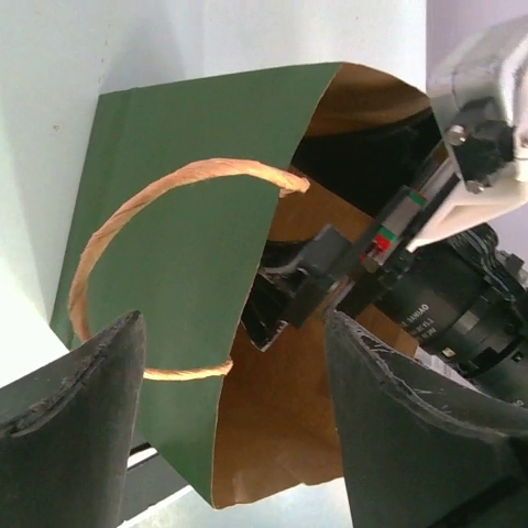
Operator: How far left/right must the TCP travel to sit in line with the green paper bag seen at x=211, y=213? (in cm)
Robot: 1.1 centimetres to the left
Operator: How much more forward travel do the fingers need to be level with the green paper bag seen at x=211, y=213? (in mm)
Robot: about 78 millimetres
